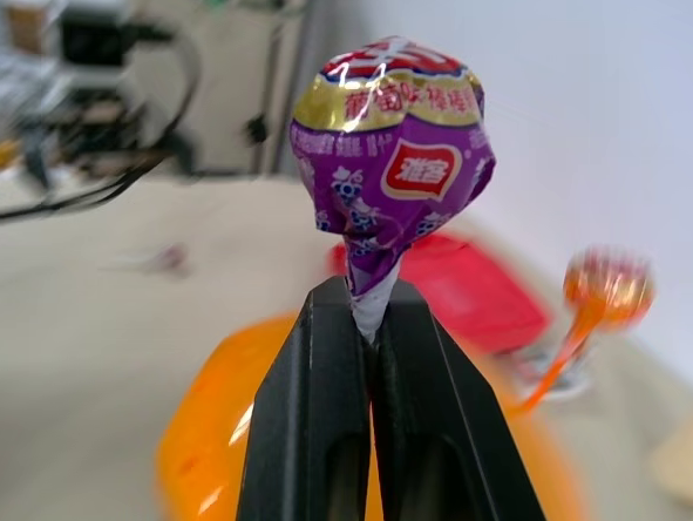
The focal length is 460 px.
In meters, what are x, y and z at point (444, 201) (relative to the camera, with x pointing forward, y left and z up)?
(0.069, -0.015, 0.009)

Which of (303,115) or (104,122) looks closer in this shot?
(303,115)

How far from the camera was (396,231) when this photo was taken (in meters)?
0.070

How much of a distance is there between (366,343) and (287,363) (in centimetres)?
1.3

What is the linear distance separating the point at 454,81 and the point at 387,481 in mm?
60

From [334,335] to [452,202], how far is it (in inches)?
1.04

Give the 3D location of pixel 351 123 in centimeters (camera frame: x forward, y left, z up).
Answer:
(6.7, -0.1, 2.0)

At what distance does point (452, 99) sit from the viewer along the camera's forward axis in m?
0.069

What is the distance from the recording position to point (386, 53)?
0.233ft

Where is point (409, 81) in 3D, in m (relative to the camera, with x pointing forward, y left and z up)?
(0.067, -0.009, 0.026)

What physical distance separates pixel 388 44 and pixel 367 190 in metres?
0.028

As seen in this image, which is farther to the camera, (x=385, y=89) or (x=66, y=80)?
(x=66, y=80)

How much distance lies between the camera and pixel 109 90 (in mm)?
283

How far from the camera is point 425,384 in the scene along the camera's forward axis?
63mm

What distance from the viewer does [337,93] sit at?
0.224 feet

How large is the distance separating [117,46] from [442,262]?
43.9 centimetres

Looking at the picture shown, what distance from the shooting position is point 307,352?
0.217ft

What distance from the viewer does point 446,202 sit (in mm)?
70

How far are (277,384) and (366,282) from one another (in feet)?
0.068

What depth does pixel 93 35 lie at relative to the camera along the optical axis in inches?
10.57
